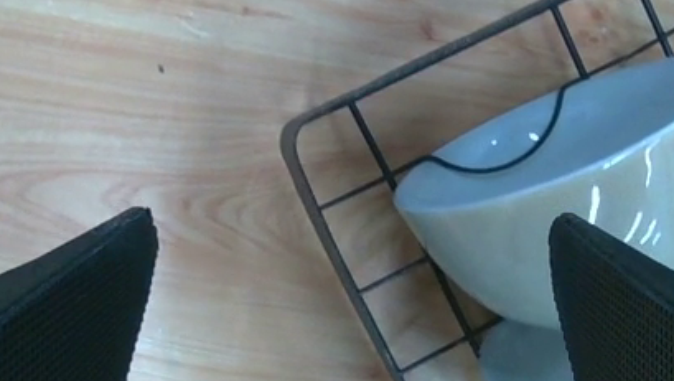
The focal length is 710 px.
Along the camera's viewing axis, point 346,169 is 29 cm out.
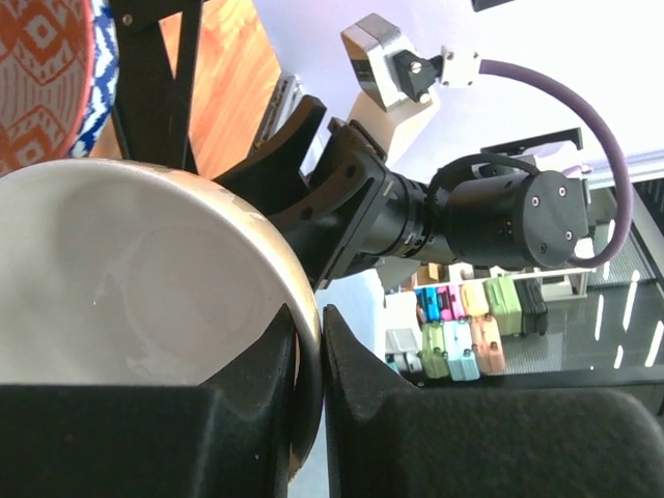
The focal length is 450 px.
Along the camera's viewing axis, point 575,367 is 399 cm out.
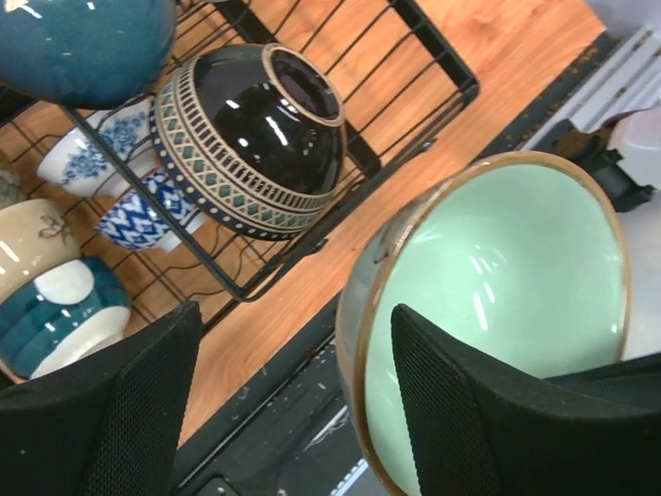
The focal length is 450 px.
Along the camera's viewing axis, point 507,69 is 60 cm out.
